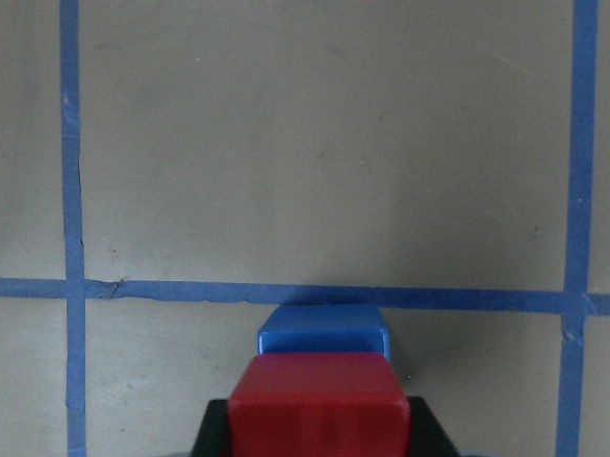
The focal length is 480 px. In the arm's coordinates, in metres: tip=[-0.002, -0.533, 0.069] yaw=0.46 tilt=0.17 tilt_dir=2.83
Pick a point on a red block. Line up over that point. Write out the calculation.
Red block: at (320, 416)
Going straight down, the gripper lands at: (314, 424)
Offset right in the image ≈ 0.003 m
Offset up in the image ≈ 0.010 m
Image right, in the arm's axes = (cos(yaw), sin(yaw)) = (cos(0.46), sin(0.46)) = (0.896, 0.444)
Image up, in the arm's axes = (-sin(yaw), cos(yaw)) = (-0.444, 0.896)
Move = offset right * image right + offset up * image up = 0.003 * (0.896, 0.444) + 0.010 * (-0.444, 0.896) = (-0.002, 0.010) m
Target = tip + move = (-0.002, -0.533) + (-0.002, 0.010) = (-0.004, -0.523) m
Length of the move = sqrt((-0.002)^2 + 0.010^2) = 0.010 m
Already lined up (within 0.02 m)? 0.010 < 0.02, so yes
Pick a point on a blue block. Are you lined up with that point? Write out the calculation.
Blue block: at (324, 329)
Going straight down, the gripper lands at: (314, 424)
Offset right in the image ≈ 0.003 m
Offset up in the image ≈ 0.028 m
Image right, in the arm's axes = (cos(yaw), sin(yaw)) = (cos(0.46), sin(0.46)) = (0.896, 0.444)
Image up, in the arm's axes = (-sin(yaw), cos(yaw)) = (-0.444, 0.896)
Move = offset right * image right + offset up * image up = 0.003 * (0.896, 0.444) + 0.028 * (-0.444, 0.896) = (-0.010, 0.026) m
Target = tip + move = (-0.002, -0.533) + (-0.010, 0.026) = (-0.012, -0.507) m
Length of the move = sqrt((-0.010)^2 + 0.026^2) = 0.028 m
Lined up (within 0.02 m)? 0.028 >= 0.02, so no
